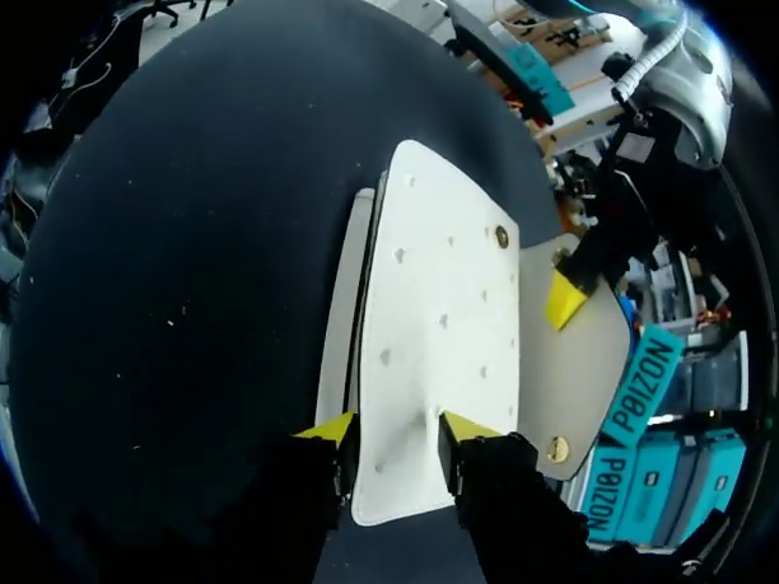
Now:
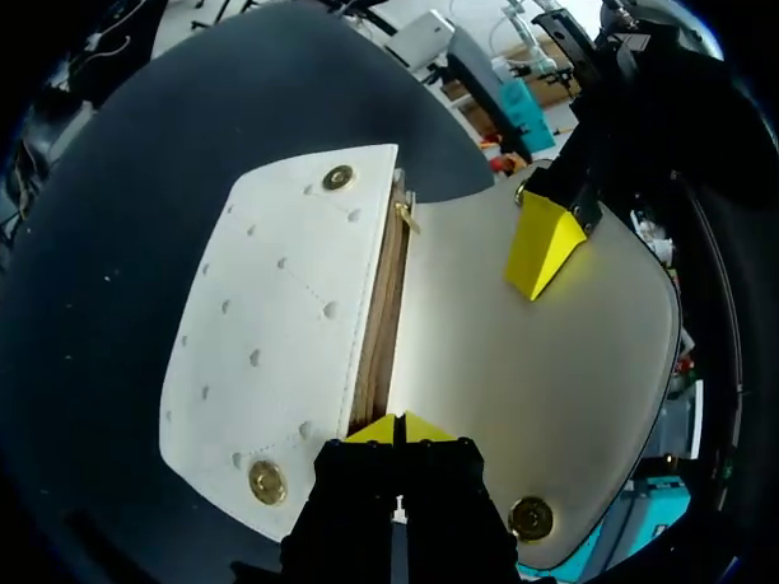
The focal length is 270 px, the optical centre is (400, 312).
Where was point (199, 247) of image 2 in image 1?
[304, 254]
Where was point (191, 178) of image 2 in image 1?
[267, 167]
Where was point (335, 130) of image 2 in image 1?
[408, 108]
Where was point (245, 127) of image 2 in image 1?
[315, 105]
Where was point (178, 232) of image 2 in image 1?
[269, 238]
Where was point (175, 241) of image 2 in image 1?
[266, 250]
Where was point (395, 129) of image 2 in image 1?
[455, 105]
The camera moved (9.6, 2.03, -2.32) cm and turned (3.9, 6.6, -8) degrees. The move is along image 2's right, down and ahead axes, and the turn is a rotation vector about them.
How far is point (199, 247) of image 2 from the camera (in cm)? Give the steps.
In image 1: (304, 254)
Lens distortion: too large to triangulate
Depth by eye ≈ 17.5 cm
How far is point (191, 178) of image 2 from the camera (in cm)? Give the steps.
In image 1: (267, 167)
Lens distortion: too large to triangulate
Depth by eye ≈ 16.5 cm
